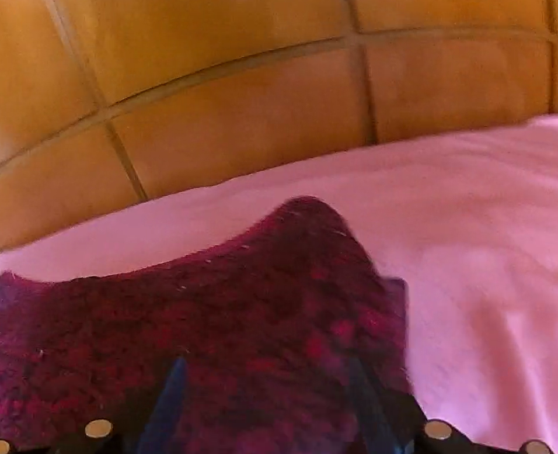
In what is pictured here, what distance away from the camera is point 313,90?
1.526 feet

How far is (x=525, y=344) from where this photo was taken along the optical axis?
19.3cm

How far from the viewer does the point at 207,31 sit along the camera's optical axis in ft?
1.345

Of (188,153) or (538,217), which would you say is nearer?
(538,217)

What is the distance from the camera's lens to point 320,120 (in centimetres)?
49.4

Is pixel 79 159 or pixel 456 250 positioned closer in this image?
pixel 456 250

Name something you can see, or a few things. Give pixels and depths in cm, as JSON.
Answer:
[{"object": "pink bed", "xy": [557, 290], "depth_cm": 21.6}]

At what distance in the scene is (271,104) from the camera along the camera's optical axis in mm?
476

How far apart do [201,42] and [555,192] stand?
461 mm

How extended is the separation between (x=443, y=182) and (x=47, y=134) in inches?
22.13

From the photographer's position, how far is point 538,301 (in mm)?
215

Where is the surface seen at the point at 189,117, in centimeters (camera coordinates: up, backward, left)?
(15.7, -48.0, 12.2)

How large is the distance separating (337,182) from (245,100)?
0.166 meters

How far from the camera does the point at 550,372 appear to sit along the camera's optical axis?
17.0cm

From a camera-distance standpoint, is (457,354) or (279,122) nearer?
(457,354)

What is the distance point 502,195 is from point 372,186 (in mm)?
154

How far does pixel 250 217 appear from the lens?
44.0 cm

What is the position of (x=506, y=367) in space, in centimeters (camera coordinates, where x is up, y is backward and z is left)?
(-8.6, -19.1, -15.3)
